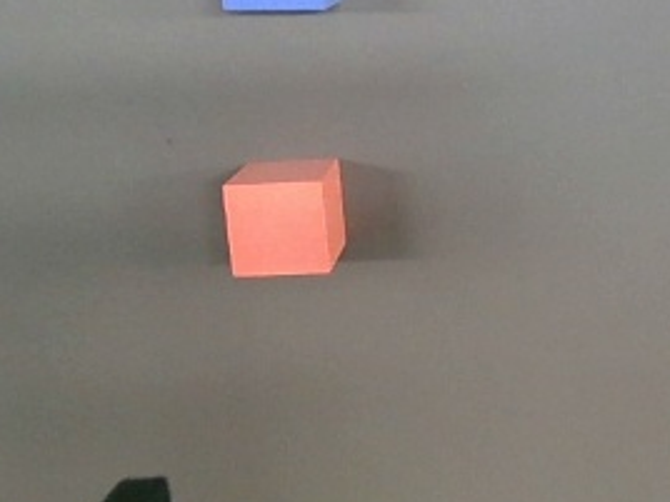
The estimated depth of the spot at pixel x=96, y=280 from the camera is 729 mm.
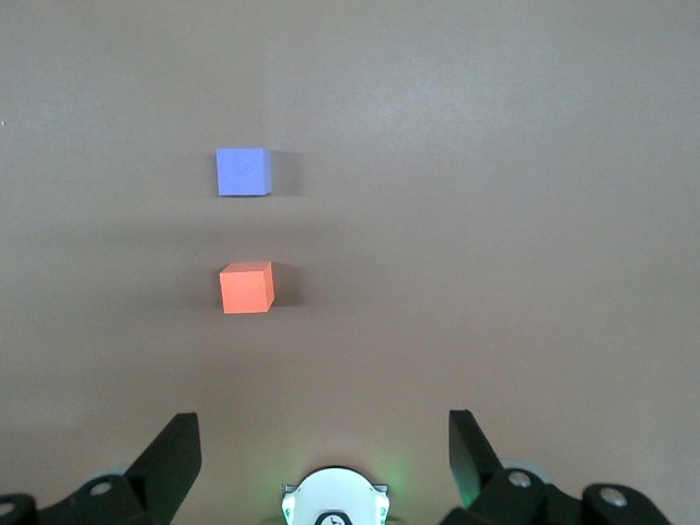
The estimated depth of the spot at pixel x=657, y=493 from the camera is 759 mm.
